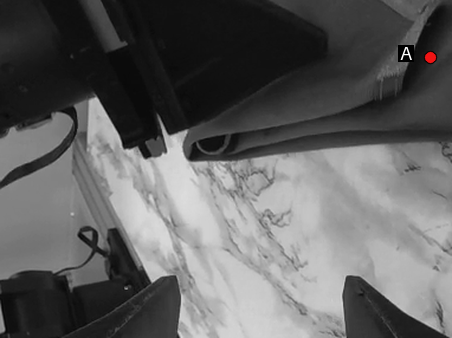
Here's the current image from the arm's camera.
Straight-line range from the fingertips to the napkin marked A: 11.2 centimeters.
